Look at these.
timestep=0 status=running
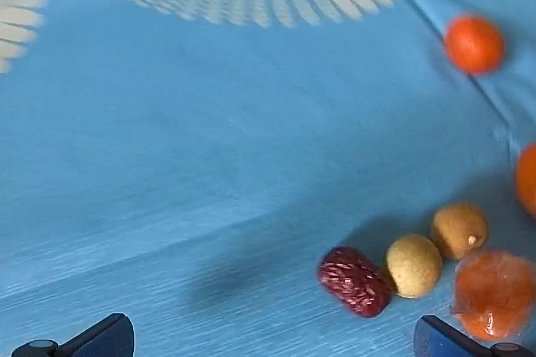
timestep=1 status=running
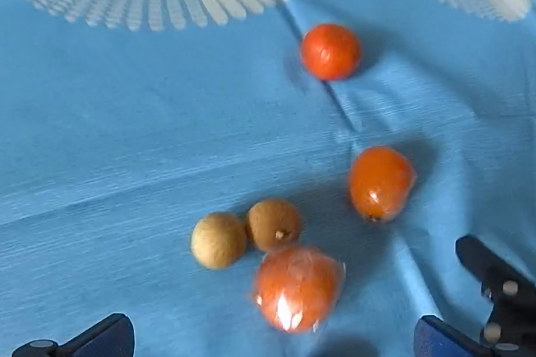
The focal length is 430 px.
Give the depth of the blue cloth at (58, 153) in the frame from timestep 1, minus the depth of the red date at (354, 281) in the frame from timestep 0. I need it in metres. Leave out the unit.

0.040

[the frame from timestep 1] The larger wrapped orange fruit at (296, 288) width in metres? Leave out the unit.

0.035

